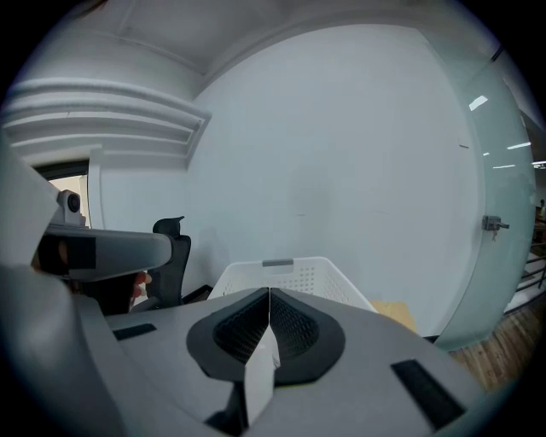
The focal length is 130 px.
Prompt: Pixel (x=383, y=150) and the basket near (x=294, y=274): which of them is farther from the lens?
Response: Pixel (x=383, y=150) is further.

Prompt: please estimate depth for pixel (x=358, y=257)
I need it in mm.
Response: The camera is 640 mm from pixel (x=358, y=257).

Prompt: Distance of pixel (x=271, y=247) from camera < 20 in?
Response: No

